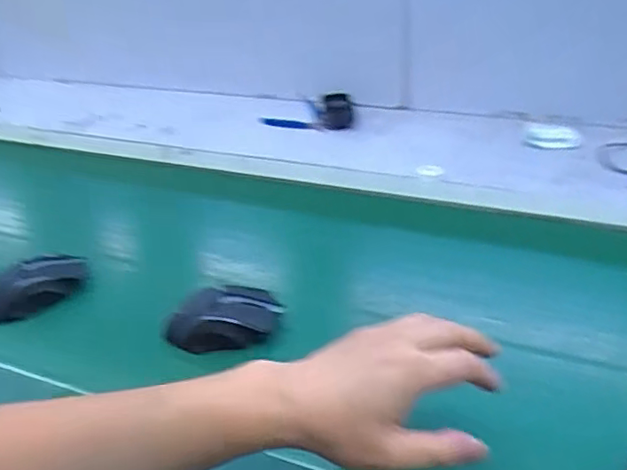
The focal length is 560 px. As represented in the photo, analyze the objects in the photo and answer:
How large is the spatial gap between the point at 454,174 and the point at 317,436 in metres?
0.502

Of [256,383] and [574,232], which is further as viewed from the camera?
[574,232]

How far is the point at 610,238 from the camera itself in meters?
0.652

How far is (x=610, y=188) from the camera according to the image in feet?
2.380

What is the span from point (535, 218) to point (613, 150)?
222 mm

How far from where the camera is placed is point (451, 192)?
2.411ft

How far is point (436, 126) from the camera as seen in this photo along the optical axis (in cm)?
92.7

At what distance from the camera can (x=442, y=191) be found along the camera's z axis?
0.745 metres

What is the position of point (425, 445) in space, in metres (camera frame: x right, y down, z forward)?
(0.071, 0.134, 0.351)

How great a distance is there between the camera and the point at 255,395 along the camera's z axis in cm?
34.9

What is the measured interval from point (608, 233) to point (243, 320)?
0.441 meters

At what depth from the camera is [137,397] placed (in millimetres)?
352

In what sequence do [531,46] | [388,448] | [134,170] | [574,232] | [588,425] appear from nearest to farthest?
[388,448] → [574,232] → [588,425] → [134,170] → [531,46]

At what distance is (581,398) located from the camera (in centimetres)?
72.4

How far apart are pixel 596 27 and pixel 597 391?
2.697ft

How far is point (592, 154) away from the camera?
2.578ft

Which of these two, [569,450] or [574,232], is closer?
[574,232]

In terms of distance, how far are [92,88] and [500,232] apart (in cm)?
104.6

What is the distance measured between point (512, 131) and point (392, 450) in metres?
0.629

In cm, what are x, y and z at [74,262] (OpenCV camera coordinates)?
(-28.2, 3.3, 67.4)

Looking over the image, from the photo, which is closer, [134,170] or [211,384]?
[211,384]

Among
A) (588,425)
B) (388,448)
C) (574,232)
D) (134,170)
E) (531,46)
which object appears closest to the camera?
(388,448)

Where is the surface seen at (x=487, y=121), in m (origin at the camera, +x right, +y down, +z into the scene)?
(0.284, -0.186, 0.898)
